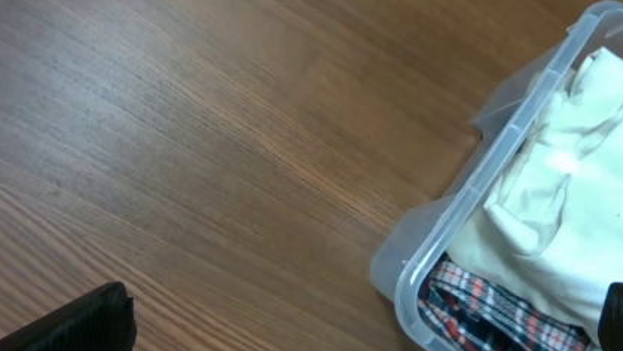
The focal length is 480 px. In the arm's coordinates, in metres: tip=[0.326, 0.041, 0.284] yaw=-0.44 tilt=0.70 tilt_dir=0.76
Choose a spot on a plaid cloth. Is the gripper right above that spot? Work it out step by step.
Plaid cloth: at (527, 348)
Spot straight below the gripper: (259, 248)
Error right in the image ≈ 0.190 m
Error up in the image ≈ -0.070 m
Image right, in the arm's axes = (cos(yaw), sin(yaw)) = (cos(-0.44), sin(-0.44)) = (0.905, -0.426)
Image up, in the arm's axes = (-sin(yaw), cos(yaw)) = (0.426, 0.905)
Move = error right × image right + error up × image up = 0.190 × (0.905, -0.426) + (-0.070) × (0.426, 0.905) = (0.142, -0.144) m
New position = tip + move = (0.326, 0.041) + (0.142, -0.144) = (0.468, -0.103) m
Length of the move = √(0.142² + (-0.144)²) = 0.202 m
Lined up (within 0.02 m)? 0.202 ≥ 0.02, so no
